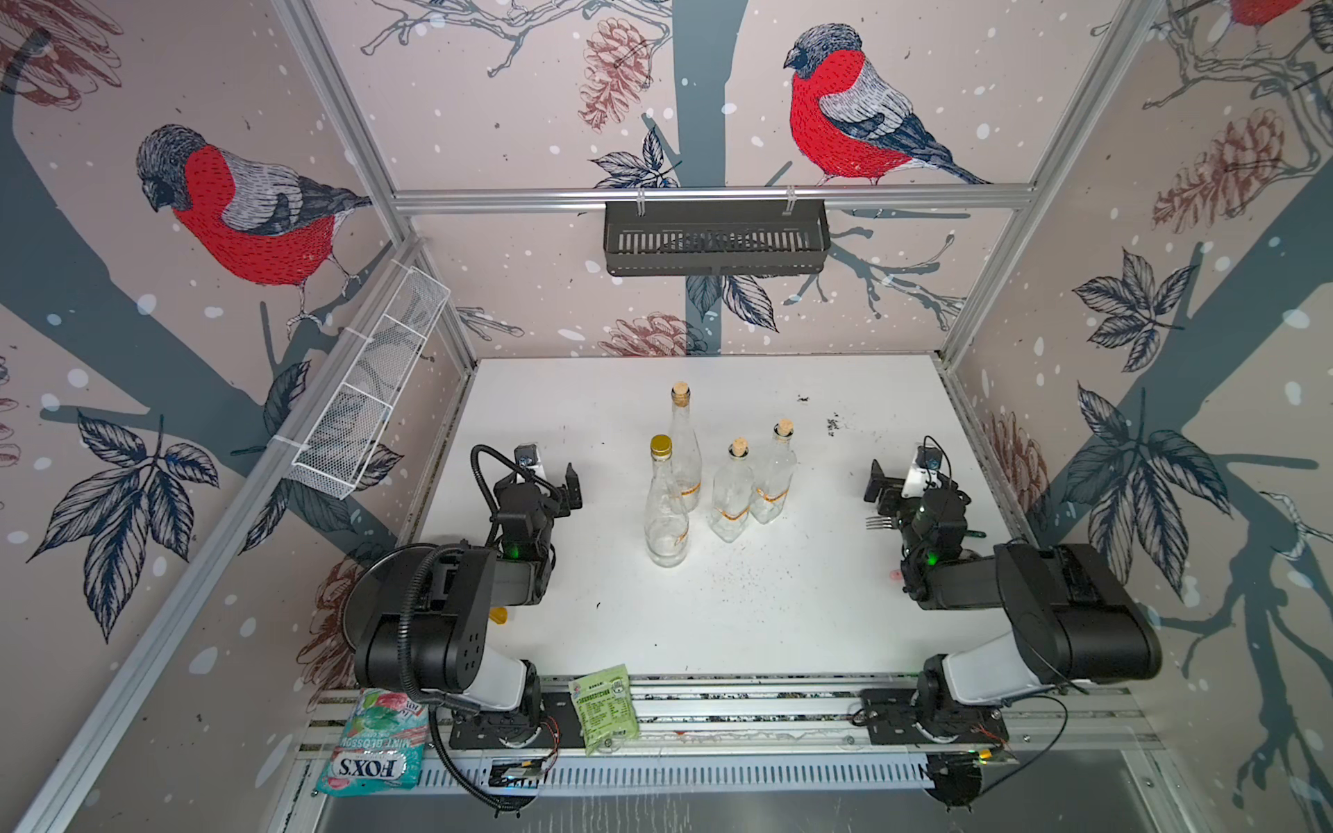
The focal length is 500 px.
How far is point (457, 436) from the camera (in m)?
1.105
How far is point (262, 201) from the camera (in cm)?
69.4
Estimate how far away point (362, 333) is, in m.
0.800
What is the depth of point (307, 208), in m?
0.774
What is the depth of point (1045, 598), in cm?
47.1
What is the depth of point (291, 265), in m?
0.742
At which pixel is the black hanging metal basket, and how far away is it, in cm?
(641, 238), 95.2 cm
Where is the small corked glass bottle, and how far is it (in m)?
(730, 514), 0.850 m
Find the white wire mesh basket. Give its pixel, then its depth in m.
(330, 463), 0.728 m
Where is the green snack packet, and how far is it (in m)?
(605, 706), 0.748 m
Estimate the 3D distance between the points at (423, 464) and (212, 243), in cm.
58.4
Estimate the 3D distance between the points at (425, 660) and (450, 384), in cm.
89.8
